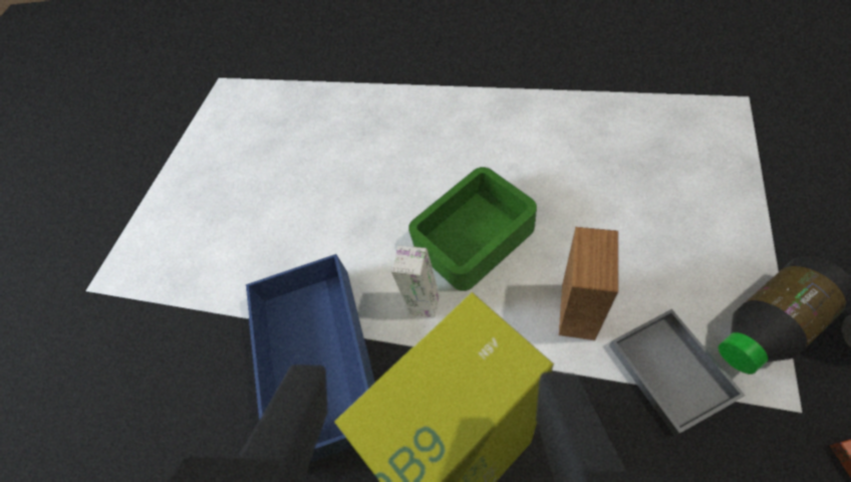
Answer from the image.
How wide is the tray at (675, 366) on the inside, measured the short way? Roughly 56 mm
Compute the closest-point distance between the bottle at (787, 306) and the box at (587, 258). Roughly 90 mm
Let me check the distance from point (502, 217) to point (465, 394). Roughly 309 mm
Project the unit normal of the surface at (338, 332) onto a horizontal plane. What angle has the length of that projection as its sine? Roughly 0°
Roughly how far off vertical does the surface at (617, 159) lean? Roughly 90°
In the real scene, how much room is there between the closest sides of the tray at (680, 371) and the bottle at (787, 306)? Roughly 6 mm
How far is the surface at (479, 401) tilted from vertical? Roughly 90°
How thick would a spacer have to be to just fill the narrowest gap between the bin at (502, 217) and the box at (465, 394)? Roughly 103 mm
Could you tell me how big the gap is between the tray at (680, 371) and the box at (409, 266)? Roughly 156 mm
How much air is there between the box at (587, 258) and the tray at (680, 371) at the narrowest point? Roughly 12 mm
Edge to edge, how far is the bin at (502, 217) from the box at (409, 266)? Roughly 15 mm
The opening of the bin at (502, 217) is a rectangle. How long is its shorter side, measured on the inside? Roughly 65 mm
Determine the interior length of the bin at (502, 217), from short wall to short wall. Roughly 93 mm
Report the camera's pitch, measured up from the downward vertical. Roughly 32°
